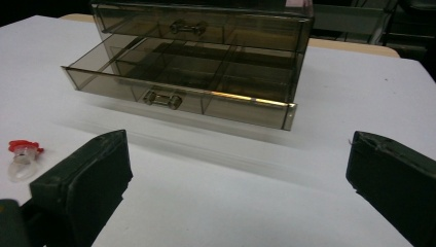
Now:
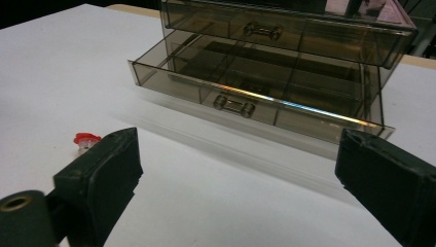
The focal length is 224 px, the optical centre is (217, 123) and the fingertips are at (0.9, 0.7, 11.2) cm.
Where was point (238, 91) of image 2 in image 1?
[166, 85]
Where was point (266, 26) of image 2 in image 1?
[191, 23]
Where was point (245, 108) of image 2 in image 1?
[171, 100]
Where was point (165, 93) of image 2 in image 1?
[103, 95]
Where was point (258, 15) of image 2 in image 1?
[183, 14]
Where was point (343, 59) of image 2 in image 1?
[270, 48]
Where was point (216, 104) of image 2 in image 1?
[146, 100]
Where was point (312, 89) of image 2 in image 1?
[246, 78]
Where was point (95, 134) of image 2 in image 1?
[31, 141]
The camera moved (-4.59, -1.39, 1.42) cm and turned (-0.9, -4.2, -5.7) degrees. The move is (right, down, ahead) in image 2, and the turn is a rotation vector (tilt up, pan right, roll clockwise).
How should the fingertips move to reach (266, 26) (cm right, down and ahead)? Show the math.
In image 1: (191, 23)
Lens distortion: small
Corrected for the turn = (191, 23) rotated by (0.9, 4.2, 5.7) degrees = (218, 18)
Disparity in x = 218 − 266 = -48 px
Pixels from centre = 218 − 217 = 1 px
Depth = (focal length × move right − pixels from centre × move ahead) ÷ disparity = (224 × (-4.59) − 1 × 1.42) ÷ (-48) = (-1028.16 − 1.42) ÷ (-48) = -1029.58 ÷ (-48) = 21.4 cm
Right of the camera = (x − centre x) × depth ÷ focal length = (266 − 217) × 21.4 ÷ 224 = 4.7 cm
Down from the camera = (y − centre y) × depth ÷ focal length = (26 − 123) × 21.4 ÷ 224 = -9.3 cm
Offset = (right, down, depth) − fingertips = (4.7, -9.3, 21.4) − (0.9, 0.7, 11.2) = (3.8, -10.0, 10.2) cm
Between the fingers? no
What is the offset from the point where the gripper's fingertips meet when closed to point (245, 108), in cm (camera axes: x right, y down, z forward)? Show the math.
In image 1: (171, 100)
Lens distortion: small
Corrected for the turn = (171, 100) rotated by (0.9, 4.2, 5.7) degrees = (190, 93)
Disparity in x = 190 − 245 = -55 px
Pixels from centre = 190 − 217 = -27 px
Depth = (focal length × move right − pixels from centre × move ahead) ÷ disparity = (224 × (-4.59) − (-27) × 1.42) ÷ (-55) = (-1028.16 − (-38.34)) ÷ (-55) = -989.82 ÷ (-55) = 18.0 cm
Right of the camera = (x − centre x) × depth ÷ focal length = (245 − 217) × 18.0 ÷ 224 = 2.2 cm
Down from the camera = (y − centre y) × depth ÷ focal length = (108 − 123) × 18.0 ÷ 224 = -1.2 cm
Offset = (right, down, depth) − fingertips = (2.2, -1.2, 18.0) − (0.9, 0.7, 11.2) = (1.3, -1.9, 6.8) cm
Between the fingers? no
